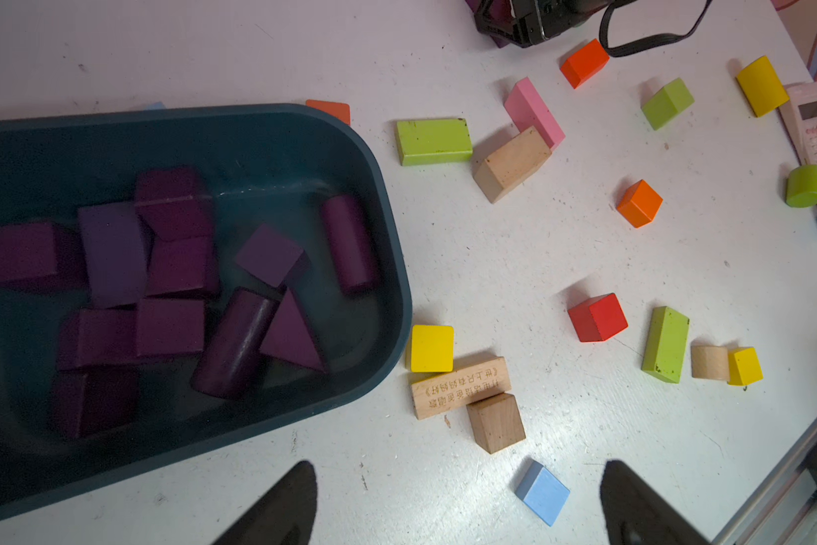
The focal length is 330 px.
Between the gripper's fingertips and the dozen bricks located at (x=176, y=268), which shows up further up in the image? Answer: the dozen bricks located at (x=176, y=268)
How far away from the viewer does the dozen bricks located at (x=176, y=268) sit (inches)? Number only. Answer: 7.9
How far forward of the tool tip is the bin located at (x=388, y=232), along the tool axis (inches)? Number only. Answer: 5.0
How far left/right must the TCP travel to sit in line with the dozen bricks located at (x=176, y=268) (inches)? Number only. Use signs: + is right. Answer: -6.7
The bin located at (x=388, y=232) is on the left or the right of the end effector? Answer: left
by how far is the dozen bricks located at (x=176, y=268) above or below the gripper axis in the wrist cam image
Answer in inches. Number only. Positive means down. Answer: -0.4
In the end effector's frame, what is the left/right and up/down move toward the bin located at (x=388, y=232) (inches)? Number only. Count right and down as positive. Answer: -1.6, -1.1
